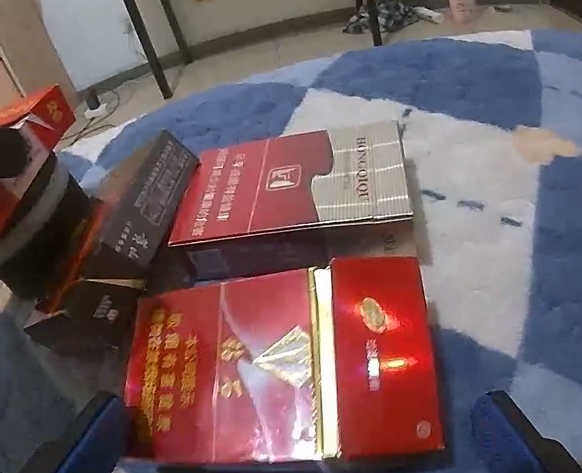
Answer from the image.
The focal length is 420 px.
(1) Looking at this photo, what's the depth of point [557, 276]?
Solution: About 5.2 inches
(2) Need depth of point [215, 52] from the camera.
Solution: About 75.9 inches
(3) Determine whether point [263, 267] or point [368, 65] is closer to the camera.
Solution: Point [263, 267]
